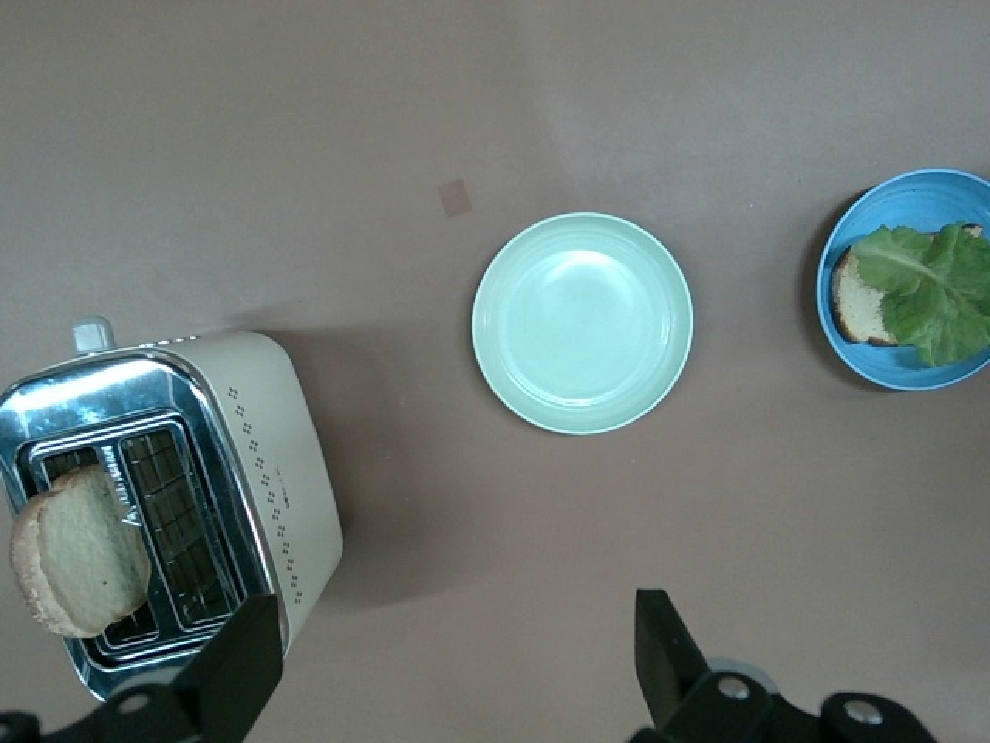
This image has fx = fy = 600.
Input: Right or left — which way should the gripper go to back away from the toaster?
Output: right
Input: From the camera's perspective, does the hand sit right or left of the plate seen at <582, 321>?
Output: left
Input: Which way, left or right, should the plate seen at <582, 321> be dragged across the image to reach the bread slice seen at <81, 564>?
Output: left
